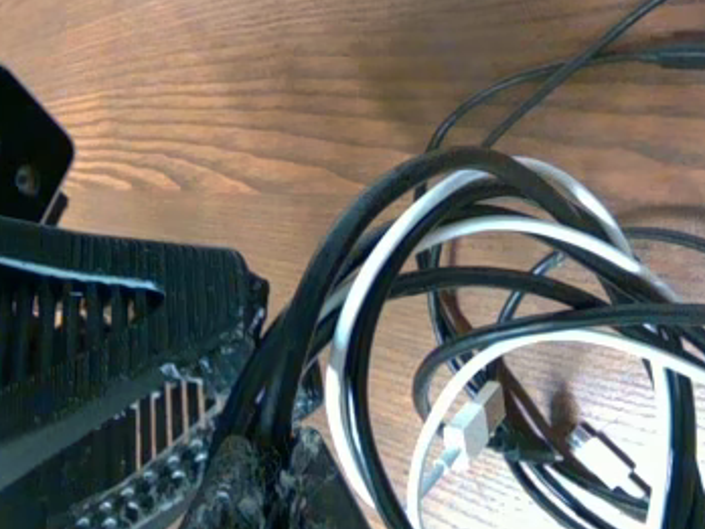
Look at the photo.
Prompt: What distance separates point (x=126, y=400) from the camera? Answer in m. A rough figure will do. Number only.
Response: 0.10

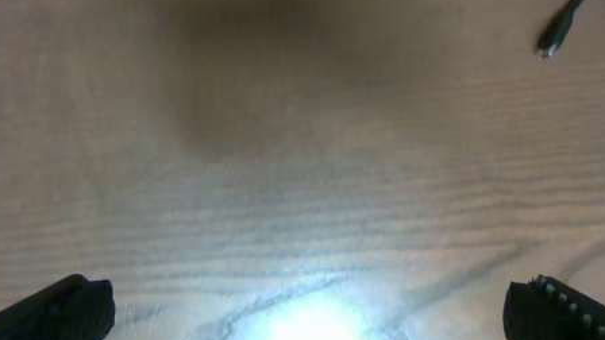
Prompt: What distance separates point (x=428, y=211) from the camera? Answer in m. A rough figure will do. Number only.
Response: 0.25

